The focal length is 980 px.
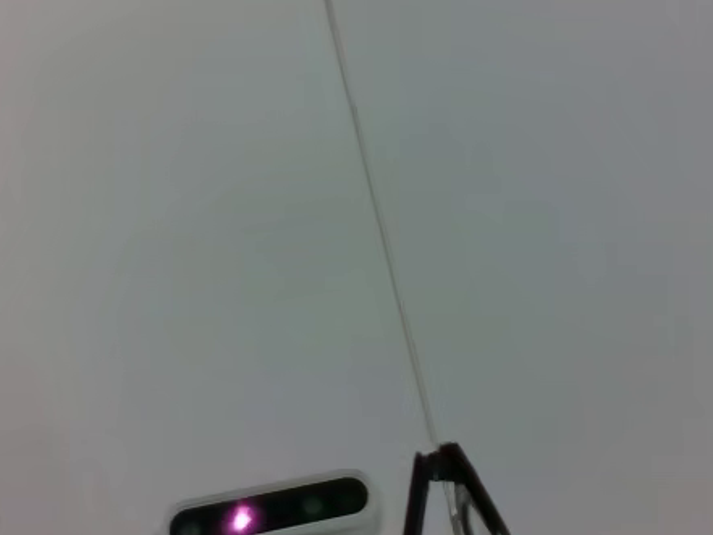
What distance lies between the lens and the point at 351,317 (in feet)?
2.545

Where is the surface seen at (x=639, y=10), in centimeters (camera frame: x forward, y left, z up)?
(78.5, -22.4, 20.4)

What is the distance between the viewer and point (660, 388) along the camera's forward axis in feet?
2.533

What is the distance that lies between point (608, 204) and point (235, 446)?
0.353 metres

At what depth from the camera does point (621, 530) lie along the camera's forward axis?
0.767 metres

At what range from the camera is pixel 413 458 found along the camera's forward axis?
0.769 metres

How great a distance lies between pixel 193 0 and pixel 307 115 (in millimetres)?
129

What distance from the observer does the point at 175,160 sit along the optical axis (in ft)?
2.573

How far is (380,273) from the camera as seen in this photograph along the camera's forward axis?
77.7cm

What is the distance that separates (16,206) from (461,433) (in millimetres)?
396

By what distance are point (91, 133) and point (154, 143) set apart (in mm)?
51

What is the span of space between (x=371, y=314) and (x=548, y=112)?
0.703ft

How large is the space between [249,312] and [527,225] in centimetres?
23.2

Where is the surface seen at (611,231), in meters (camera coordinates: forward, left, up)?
(0.778, -0.203, 0.028)

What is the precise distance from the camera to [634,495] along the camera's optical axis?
0.768 metres

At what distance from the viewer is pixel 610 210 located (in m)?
0.779

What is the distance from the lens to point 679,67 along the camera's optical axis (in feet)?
2.569

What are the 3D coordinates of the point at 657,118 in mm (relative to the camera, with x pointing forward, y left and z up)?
(782, -238, 118)
